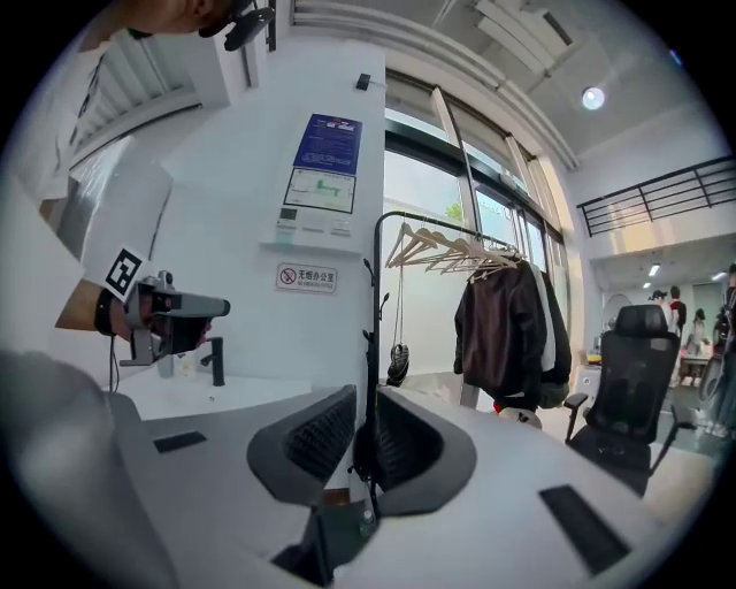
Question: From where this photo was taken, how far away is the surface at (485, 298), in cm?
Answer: 90.1 centimetres

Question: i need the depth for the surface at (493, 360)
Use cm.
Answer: 76.9 centimetres

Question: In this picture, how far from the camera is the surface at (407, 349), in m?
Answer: 0.737 metres

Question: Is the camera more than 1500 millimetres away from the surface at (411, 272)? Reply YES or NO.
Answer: NO

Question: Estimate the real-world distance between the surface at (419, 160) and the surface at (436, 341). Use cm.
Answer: 160.8 centimetres

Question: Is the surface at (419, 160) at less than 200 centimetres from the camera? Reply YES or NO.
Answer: YES

